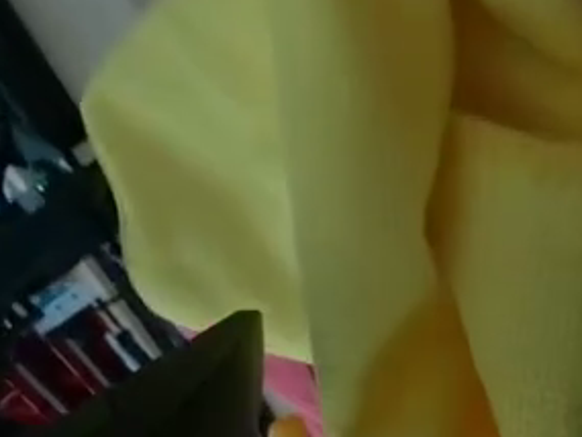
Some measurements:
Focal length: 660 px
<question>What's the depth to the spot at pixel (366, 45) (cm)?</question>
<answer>Estimated at 10.2 centimeters.</answer>
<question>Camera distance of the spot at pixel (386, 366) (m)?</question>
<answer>Roughly 0.107 meters.</answer>
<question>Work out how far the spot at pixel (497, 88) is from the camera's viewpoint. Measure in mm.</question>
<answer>Depth: 104 millimeters.</answer>
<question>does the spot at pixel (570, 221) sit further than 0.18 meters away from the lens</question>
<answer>Nope</answer>
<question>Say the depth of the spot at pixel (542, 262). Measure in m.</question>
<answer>0.090 meters from the camera.</answer>
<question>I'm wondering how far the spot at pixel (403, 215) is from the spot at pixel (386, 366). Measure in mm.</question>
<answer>Close to 25 millimeters.</answer>
